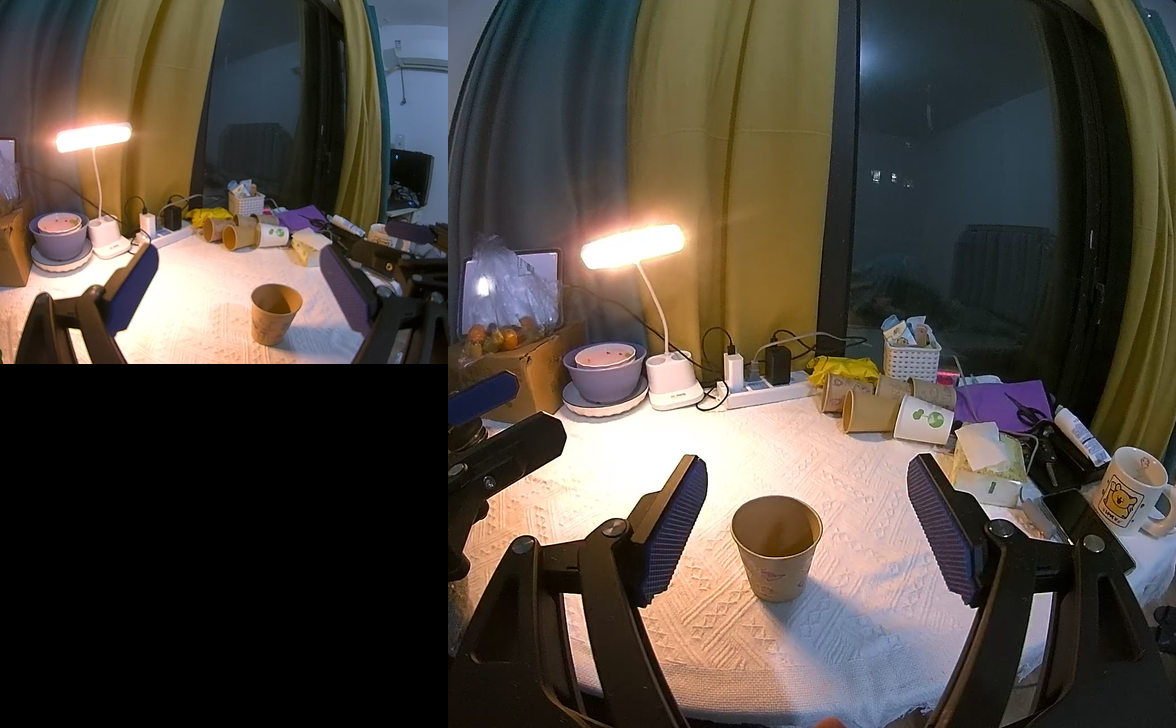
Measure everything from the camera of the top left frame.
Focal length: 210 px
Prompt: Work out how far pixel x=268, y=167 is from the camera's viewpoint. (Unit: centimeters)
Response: about 103.1 cm

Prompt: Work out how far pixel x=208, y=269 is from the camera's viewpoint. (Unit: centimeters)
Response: about 45.8 cm

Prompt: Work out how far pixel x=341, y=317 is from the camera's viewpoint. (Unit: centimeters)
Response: about 28.3 cm

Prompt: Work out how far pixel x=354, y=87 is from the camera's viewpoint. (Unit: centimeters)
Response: about 97.5 cm

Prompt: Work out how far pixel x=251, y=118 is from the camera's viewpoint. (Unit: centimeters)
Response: about 89.0 cm

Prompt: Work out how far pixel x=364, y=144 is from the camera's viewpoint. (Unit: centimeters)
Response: about 102.4 cm

